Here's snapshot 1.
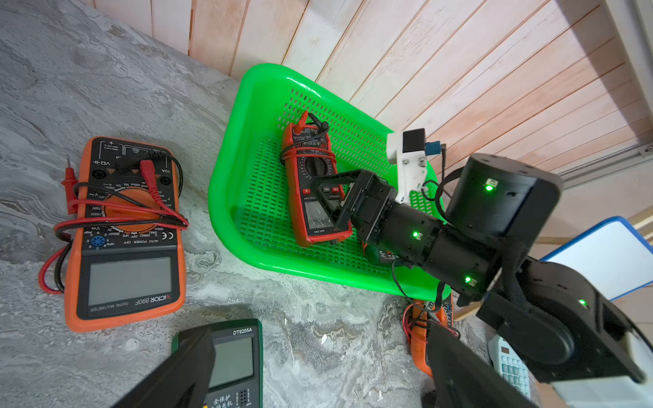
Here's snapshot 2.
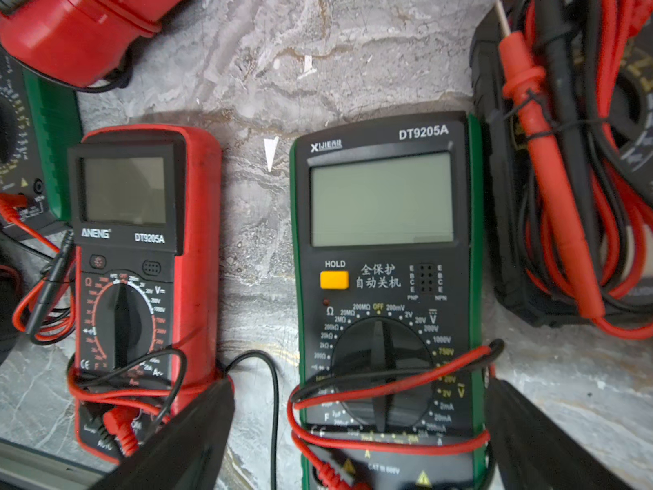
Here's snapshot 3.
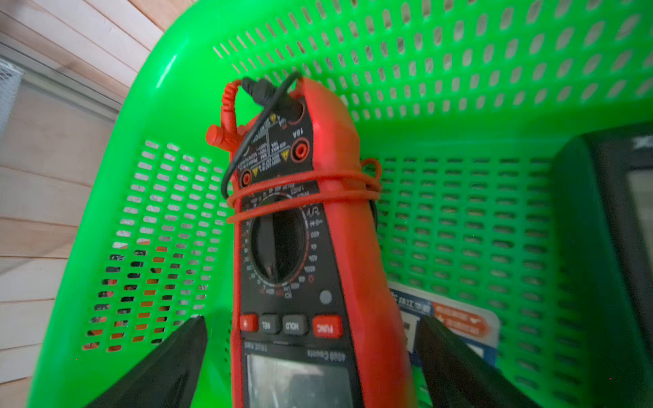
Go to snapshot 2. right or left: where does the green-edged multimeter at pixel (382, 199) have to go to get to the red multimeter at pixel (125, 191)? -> left
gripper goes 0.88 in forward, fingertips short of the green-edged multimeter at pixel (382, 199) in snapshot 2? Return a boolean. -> True
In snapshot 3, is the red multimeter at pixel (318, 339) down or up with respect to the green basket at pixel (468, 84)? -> down
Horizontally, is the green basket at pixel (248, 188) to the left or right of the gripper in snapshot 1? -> left
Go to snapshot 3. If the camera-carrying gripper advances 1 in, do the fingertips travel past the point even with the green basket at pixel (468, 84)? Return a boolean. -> False
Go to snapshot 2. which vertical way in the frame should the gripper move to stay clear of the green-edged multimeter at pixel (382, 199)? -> down
